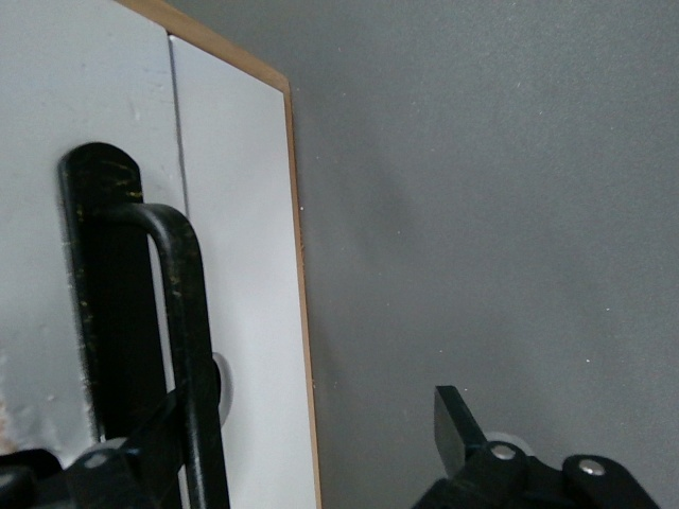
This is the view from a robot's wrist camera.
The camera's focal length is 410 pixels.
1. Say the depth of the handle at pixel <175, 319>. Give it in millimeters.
130mm
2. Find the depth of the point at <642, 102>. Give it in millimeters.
211mm
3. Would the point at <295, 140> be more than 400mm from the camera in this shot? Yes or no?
no
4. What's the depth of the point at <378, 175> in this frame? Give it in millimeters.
267mm
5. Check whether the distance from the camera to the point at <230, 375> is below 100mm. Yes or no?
no
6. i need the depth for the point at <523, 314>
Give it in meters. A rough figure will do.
0.25m
